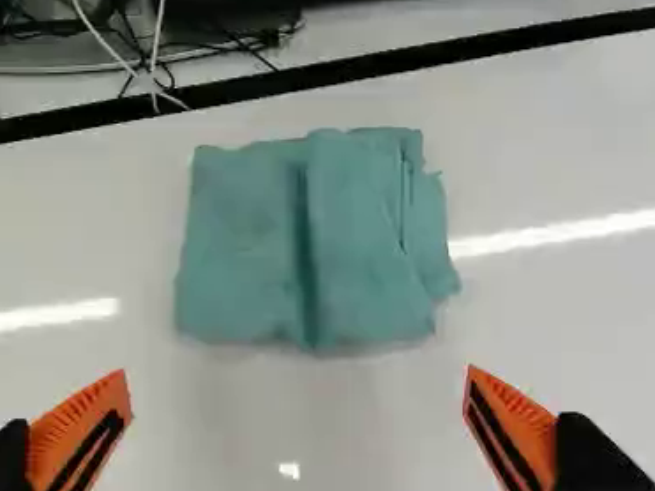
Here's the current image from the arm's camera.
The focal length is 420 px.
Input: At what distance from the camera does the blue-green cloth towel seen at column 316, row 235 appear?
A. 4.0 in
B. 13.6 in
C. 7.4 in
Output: B
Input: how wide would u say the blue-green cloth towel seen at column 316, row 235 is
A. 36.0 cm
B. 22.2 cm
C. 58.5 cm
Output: B
